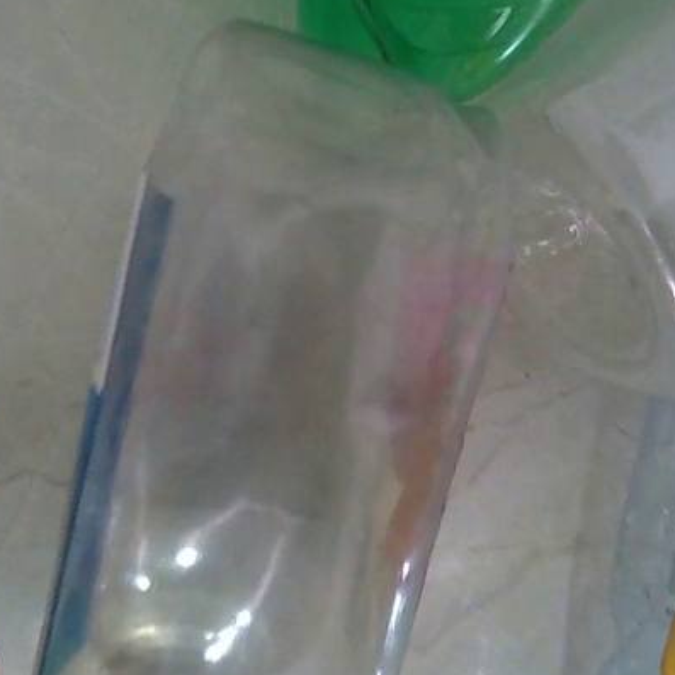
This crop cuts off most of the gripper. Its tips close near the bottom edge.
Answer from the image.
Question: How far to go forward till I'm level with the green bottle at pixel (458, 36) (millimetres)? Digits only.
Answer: 36

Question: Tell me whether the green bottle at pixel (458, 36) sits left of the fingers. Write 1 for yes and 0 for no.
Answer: 0

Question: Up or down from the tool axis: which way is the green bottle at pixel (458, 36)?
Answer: up

